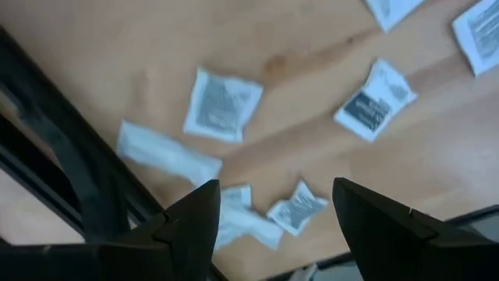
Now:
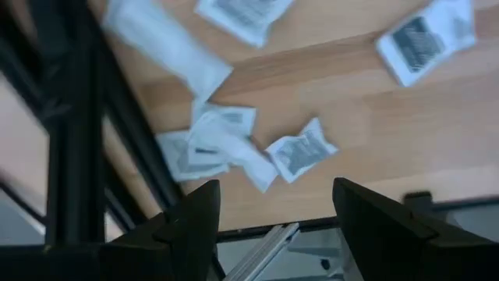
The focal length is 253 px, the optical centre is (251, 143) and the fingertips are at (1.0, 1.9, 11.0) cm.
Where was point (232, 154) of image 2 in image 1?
[240, 224]
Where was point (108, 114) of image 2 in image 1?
[131, 217]
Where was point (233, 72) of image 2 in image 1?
[223, 163]
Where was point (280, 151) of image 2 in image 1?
[279, 213]
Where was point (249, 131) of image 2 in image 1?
[249, 203]
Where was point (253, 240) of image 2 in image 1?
out of view
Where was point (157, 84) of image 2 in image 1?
[166, 185]
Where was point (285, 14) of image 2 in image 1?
[253, 114]
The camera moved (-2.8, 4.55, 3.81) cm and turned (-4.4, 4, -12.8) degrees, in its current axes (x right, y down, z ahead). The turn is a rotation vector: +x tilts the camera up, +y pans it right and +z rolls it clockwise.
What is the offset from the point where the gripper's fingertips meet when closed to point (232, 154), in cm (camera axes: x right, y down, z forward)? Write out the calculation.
Same point in image 1: (240, 224)
Lens distortion: small
Without the rotation = (240, 224) rotated by (4.4, -4, 12.8) degrees = (207, 197)
Shift in y = 197 - 154 = 43 px
Pixels from centre = 197 - 143 = 54 px
Depth = (focal length × move down - pixels from centre × move ahead) / shift = (253 × 4.55 - 54 × 3.81) / 43 = (1151.15 - 205.74) / 43 = 945.41 / 43 = 22.0 cm
Right of the camera = (x - centre x) × depth / focal length = (232 - 251) × 22.0 / 253 = -1.7 cm
Down from the camera = (y - centre y) × depth / focal length = (154 - 143) × 22.0 / 253 = 1.0 cm
From the fingertips = (right, down, depth) - fingertips = (-1.7, 1.0, 22.0) - (1.0, 1.9, 11.0) = (-2.7, -0.9, 11.0) cm
Would closing now pinch that exact spot? no
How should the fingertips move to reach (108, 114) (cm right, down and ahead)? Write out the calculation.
Same point in image 1: (131, 217)
Lens distortion: small
Without the rotation = (131, 217) rotated by (4.4, -4, 12.8) degrees = (99, 168)
Shift in y = 168 - 114 = 54 px
Pixels from centre = 168 - 143 = 25 px
Depth = (focal length × move down - pixels from centre × move ahead) / shift = (253 × 4.55 - 25 × 3.81) / 54 = (1151.15 - 95.25) / 54 = 1055.9 / 54 = 19.6 cm
Right of the camera = (x - centre x) × depth / focal length = (108 - 251) × 19.6 / 253 = -11.1 cm
Down from the camera = (y - centre y) × depth / focal length = (114 - 143) × 19.6 / 253 = -2.2 cm
From the fingertips = (right, down, depth) - fingertips = (-11.1, -2.2, 19.6) - (1.0, 1.9, 11.0) = (-12.1, -4.1, 8.6) cm
Would closing now pinch that exact spot? no
